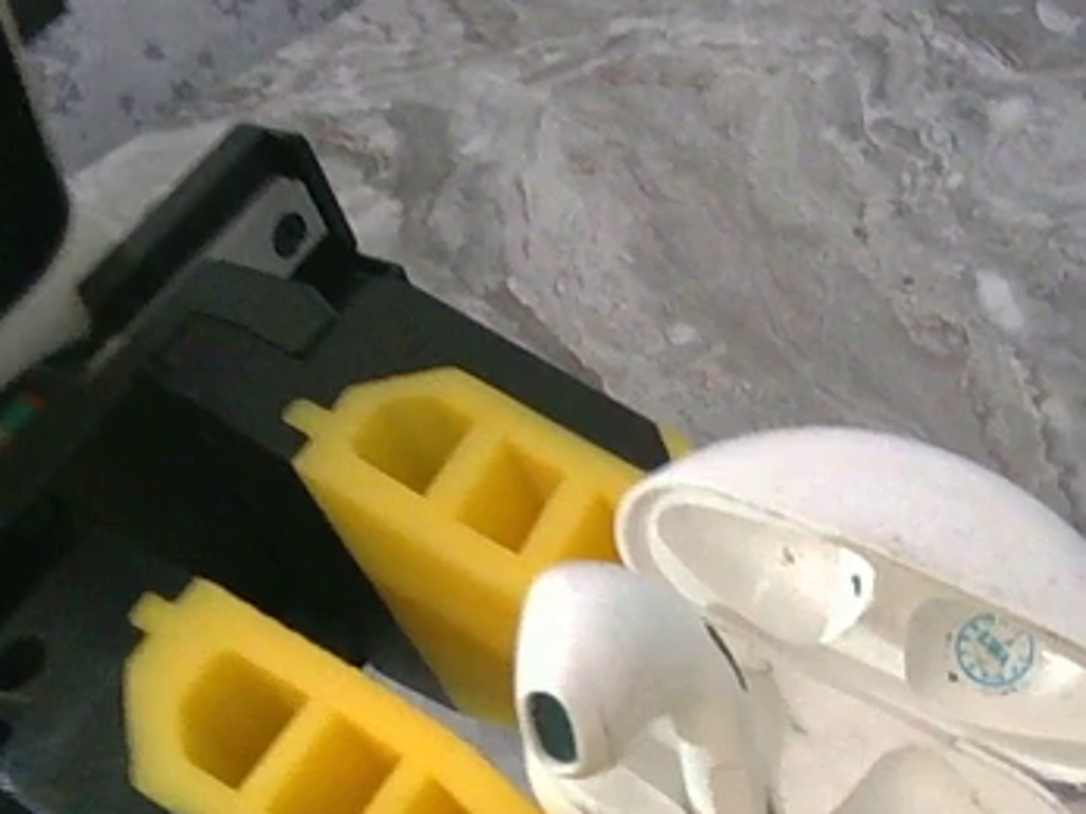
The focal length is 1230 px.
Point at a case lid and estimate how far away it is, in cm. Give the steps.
Pixel: (874, 558)
Edges: (868, 700), (973, 462)
Apparent span = √((973 - 868)² + (700 - 462)²) = 260 px
Actual span ≈ 2.2 cm
Depth = focal length · actual span / apparent span = 1230 · 2.2 / 260 = 10.4 cm
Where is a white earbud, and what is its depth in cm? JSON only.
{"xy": [614, 655], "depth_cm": 9.6}
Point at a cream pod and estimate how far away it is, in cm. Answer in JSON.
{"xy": [846, 662], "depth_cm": 10.5}
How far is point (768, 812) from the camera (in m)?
0.10
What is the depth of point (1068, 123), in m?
0.49
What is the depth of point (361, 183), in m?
0.58
